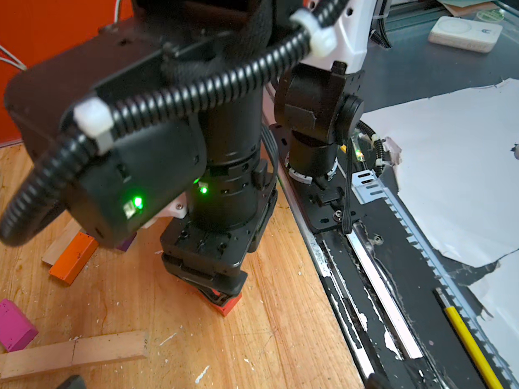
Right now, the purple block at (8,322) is 33.5 centimeters from the gripper tips.
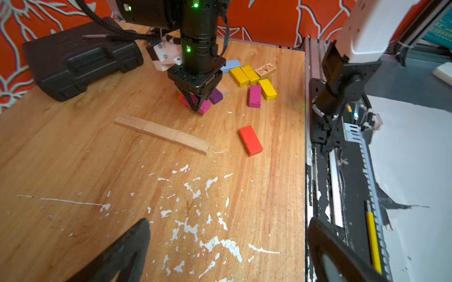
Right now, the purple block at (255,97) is 34.1 centimeters from the gripper tips.
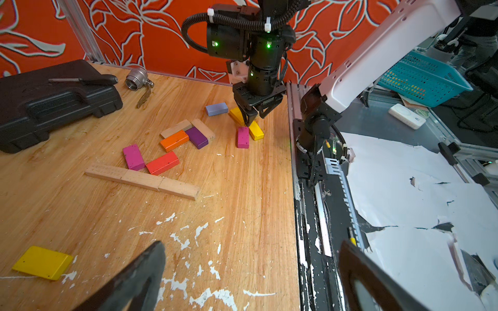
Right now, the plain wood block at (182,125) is 41.9 centimeters from the gripper tips.
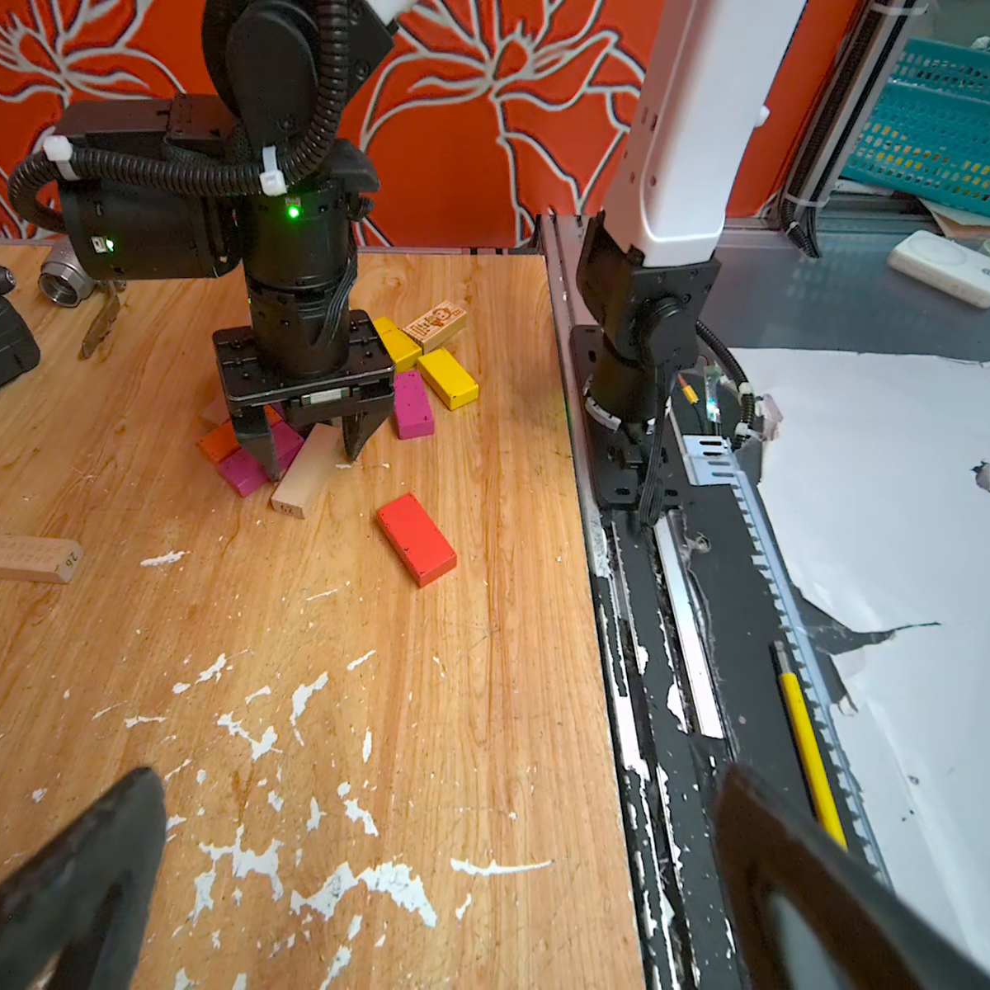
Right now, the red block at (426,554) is 27.8 centimeters from the gripper tips.
